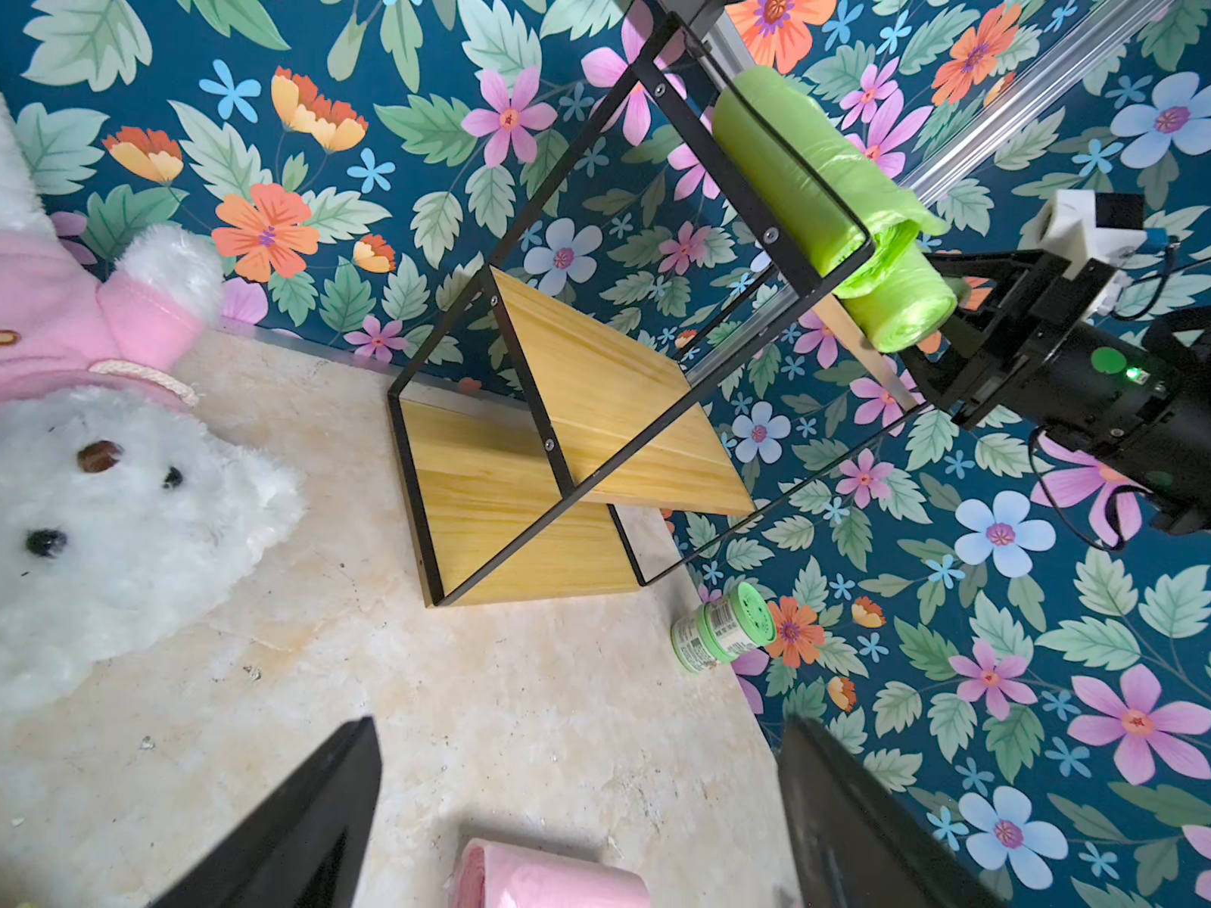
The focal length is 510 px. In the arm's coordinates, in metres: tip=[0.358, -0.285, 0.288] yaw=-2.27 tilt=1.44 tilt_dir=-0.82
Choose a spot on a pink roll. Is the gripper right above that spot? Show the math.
Pink roll: pixel (549, 875)
Spot straight below the gripper: below the image
Offset right in the image ~ 0.175 m
Offset up in the image ~ 0.058 m
Image right, in the arm's axes = (cos(yaw), sin(yaw)) = (cos(-2.27), sin(-2.27)) = (-0.644, -0.765)
Image up, in the arm's axes = (-sin(yaw), cos(yaw)) = (0.765, -0.644)
Move = offset right * image right + offset up * image up = 0.175 * (-0.644, -0.765) + 0.058 * (0.765, -0.644) = (-0.068, -0.171) m
Target = tip + move = (0.358, -0.285) + (-0.068, -0.171) = (0.290, -0.456) m
Length of the move = sqrt((-0.068)**2 + (-0.171)**2) = 0.184 m
Lined up (within 0.02 m)? 0.184 >= 0.02, so no
